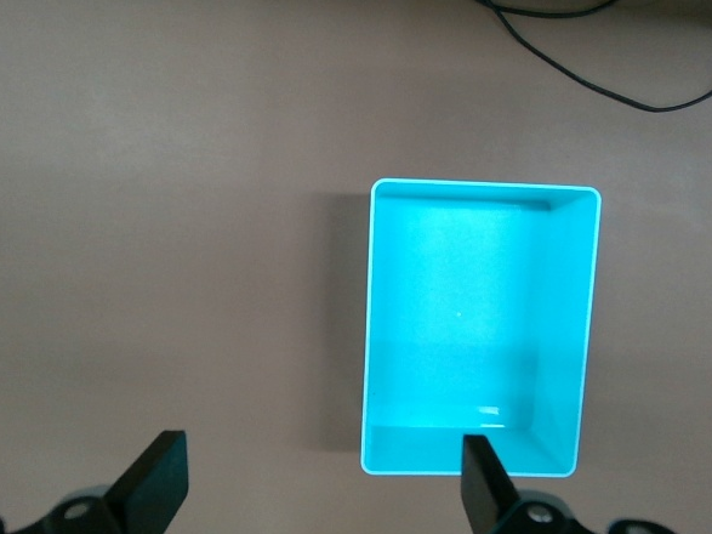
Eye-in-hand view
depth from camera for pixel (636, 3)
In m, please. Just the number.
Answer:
0.565
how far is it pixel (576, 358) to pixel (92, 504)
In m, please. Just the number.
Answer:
0.499
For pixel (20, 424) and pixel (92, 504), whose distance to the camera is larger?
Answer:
pixel (20, 424)
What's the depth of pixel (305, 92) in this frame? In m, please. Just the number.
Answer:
0.567
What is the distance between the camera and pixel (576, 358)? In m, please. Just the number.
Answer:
0.505
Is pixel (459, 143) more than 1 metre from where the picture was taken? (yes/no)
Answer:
no
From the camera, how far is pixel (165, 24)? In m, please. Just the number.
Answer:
0.555
